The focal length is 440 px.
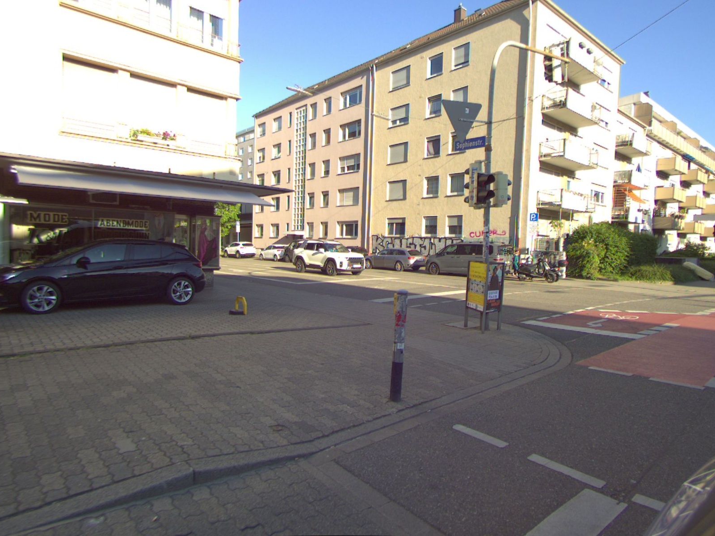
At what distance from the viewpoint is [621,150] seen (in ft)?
120

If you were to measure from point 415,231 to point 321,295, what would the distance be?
21078 millimetres

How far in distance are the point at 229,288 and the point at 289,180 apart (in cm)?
3335

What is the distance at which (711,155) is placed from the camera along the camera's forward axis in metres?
53.8

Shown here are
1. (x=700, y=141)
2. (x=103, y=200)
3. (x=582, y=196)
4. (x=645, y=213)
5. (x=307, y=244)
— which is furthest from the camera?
(x=700, y=141)

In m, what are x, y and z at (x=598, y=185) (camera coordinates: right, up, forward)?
(17.57, 5.78, 33.02)

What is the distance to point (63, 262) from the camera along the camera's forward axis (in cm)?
852

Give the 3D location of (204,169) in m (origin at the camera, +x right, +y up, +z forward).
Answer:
(-4.25, 2.63, 12.14)

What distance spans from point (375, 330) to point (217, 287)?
24.7ft

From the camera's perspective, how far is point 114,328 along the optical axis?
6.80 meters

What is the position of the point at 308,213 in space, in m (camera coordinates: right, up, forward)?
(-4.81, 5.12, 42.78)

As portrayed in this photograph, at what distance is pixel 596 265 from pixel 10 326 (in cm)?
2481

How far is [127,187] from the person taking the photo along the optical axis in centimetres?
918

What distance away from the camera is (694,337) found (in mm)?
7752

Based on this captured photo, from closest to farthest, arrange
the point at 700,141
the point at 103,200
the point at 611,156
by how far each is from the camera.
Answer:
the point at 103,200
the point at 611,156
the point at 700,141

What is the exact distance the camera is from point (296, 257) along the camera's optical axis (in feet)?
78.8

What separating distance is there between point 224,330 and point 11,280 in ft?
15.4

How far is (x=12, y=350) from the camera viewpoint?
4.92 meters

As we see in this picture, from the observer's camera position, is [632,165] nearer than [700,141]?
Yes

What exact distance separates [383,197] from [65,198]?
2642 centimetres

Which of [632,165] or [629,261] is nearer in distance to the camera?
[629,261]

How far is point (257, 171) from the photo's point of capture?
165 ft

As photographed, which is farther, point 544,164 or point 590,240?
point 544,164
